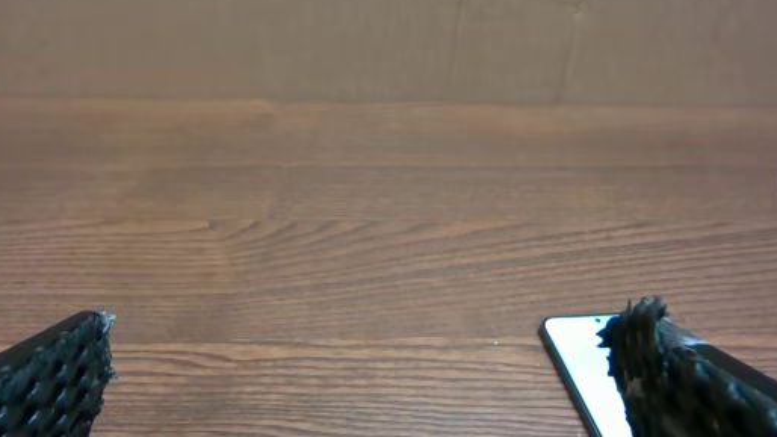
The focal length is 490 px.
Do you know how far the fingertips are from the phone at pixel (569, 331), in cm?

26.0 centimetres.

